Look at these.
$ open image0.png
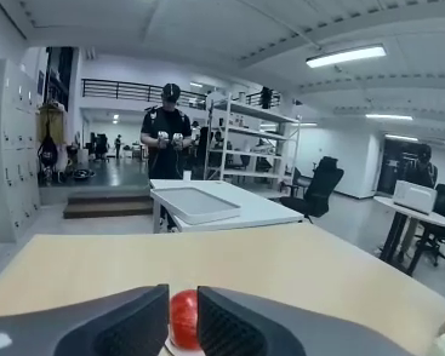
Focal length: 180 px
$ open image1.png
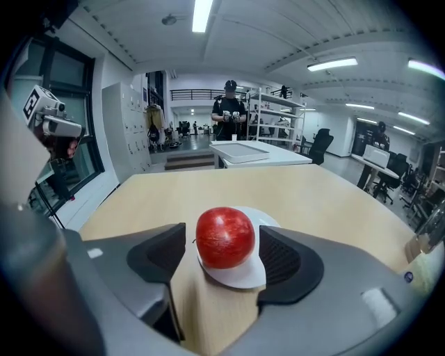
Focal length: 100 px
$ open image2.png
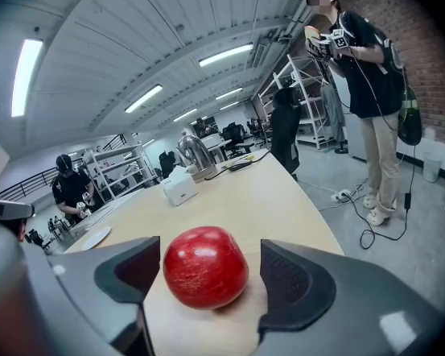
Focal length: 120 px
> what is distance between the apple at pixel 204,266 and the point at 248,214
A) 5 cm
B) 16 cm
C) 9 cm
B
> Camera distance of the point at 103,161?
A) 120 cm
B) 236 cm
B
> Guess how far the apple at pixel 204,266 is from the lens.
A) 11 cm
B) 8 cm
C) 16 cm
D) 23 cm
B
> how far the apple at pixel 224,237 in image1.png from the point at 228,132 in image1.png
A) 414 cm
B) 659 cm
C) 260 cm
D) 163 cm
D
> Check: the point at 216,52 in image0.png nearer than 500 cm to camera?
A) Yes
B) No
A
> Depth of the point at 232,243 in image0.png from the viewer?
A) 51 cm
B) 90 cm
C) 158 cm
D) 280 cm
A
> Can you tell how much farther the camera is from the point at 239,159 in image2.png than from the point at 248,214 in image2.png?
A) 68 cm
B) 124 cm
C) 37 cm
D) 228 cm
C
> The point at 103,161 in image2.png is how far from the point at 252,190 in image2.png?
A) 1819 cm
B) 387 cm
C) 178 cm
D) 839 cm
B
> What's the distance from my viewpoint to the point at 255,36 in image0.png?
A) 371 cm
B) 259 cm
B
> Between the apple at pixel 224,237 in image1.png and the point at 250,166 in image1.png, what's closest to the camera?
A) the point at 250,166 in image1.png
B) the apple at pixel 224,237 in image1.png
B
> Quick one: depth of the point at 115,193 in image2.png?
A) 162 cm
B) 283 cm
B
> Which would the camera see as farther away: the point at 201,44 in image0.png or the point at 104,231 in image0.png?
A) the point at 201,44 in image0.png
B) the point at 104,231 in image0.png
A
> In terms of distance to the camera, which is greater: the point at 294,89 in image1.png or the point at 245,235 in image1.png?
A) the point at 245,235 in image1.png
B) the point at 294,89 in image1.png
B
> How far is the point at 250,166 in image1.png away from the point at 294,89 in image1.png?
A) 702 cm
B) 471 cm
B
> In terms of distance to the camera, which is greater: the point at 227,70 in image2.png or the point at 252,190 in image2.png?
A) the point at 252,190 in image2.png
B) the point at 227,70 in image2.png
B
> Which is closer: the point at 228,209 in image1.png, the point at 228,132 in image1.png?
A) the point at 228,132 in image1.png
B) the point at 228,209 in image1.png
B
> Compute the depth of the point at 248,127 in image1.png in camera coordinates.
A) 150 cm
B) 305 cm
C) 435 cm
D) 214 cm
B
